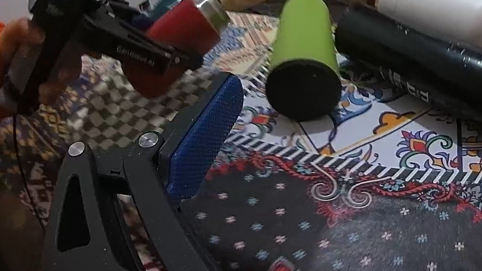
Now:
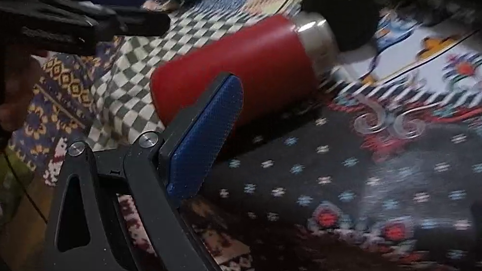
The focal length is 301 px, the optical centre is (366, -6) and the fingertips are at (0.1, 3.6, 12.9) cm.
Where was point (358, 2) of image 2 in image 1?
[319, 79]
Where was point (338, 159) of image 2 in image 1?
[293, 221]
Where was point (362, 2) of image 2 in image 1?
[323, 79]
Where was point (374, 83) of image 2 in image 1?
[331, 155]
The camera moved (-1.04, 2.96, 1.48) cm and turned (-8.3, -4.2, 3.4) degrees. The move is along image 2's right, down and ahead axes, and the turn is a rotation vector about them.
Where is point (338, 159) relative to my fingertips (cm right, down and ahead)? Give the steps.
In image 1: (293, 221)
Lens distortion: too large to triangulate
Depth by eye ≈ 15.7 cm
Right of the camera ≈ -1.7 cm
Down from the camera ≈ 9.7 cm
Offset = (right, down, depth) - fingertips = (-1.7, 9.7, 15.7) - (0.1, 3.6, 12.9) = (-1.8, 6.1, 2.8) cm
Would the fingertips close on that exact spot? no
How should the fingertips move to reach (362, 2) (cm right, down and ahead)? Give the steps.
In image 1: (323, 79)
Lens distortion: too large to triangulate
Depth by eye ≈ 22.8 cm
Right of the camera = (x - centre x) × depth / focal length = (362 - 366) × 22.8 / 301 = -0.3 cm
Down from the camera = (y - centre y) × depth / focal length = (2 - (-6)) × 22.8 / 301 = 0.6 cm
Offset = (right, down, depth) - fingertips = (-0.3, 0.6, 22.8) - (0.1, 3.6, 12.9) = (-0.4, -3.0, 9.9) cm
Would the fingertips close on that exact spot? no
